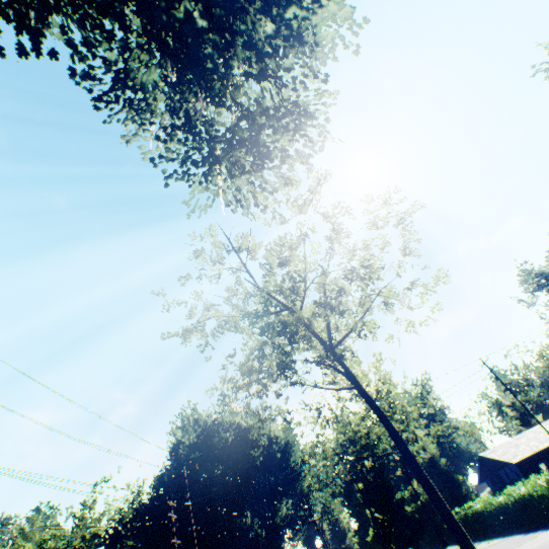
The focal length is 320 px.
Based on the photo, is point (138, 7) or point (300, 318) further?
point (300, 318)

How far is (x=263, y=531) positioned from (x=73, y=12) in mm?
59409

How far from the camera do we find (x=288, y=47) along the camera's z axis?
52.7 feet

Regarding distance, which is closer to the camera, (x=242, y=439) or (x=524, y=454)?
(x=524, y=454)

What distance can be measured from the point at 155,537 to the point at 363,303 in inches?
2025

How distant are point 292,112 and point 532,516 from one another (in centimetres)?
3881

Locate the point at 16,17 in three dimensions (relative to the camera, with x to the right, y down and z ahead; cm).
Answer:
(-771, -768, 901)

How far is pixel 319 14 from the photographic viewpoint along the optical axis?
1120 centimetres

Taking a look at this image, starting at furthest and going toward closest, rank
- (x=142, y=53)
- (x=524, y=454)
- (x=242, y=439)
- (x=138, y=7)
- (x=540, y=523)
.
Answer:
1. (x=242, y=439)
2. (x=524, y=454)
3. (x=540, y=523)
4. (x=142, y=53)
5. (x=138, y=7)

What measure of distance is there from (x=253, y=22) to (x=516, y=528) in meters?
48.1

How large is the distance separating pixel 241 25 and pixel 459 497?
8054 cm

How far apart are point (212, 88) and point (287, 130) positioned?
184 inches

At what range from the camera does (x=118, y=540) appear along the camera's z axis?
46.1 metres

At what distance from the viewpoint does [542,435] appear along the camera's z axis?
39902 millimetres

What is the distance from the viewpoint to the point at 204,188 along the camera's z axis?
1764cm

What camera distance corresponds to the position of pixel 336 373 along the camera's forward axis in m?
21.1

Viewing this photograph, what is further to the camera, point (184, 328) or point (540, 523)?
point (540, 523)

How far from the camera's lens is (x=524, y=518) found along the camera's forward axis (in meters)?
32.0

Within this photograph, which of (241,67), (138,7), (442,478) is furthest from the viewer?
(442,478)

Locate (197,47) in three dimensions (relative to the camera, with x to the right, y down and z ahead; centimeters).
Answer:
(-299, -874, 1189)

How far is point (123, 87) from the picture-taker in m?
18.3

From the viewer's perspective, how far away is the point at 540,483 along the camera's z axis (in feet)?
93.2

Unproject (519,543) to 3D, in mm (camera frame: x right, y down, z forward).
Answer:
(18830, 20704, 26934)
